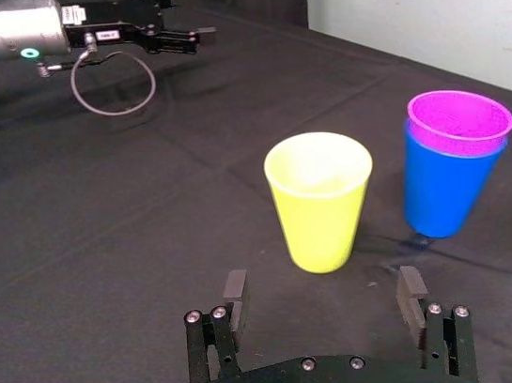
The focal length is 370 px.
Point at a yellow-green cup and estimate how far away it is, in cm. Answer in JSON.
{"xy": [318, 201], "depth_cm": 20.1}
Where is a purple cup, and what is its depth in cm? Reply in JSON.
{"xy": [461, 120], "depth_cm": 26.9}
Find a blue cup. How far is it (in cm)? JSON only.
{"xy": [445, 191], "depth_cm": 24.2}
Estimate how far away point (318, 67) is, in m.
0.539
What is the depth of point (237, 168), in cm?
35.6
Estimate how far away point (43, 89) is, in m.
0.514
